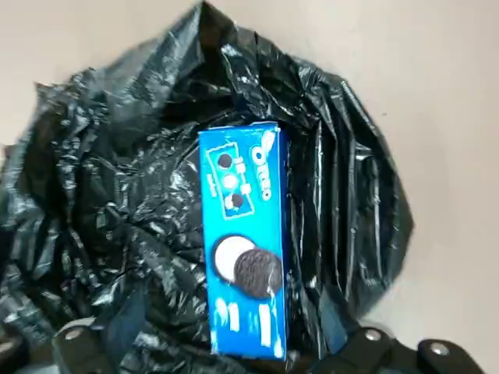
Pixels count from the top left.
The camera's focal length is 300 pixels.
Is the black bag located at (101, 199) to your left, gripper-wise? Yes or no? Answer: Yes
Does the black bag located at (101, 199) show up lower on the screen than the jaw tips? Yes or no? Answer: No
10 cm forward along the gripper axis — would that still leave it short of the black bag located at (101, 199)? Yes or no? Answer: Yes
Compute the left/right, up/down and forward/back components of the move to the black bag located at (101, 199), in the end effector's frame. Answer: Left: 14.7 cm, up: 2.3 cm, forward: 15.5 cm
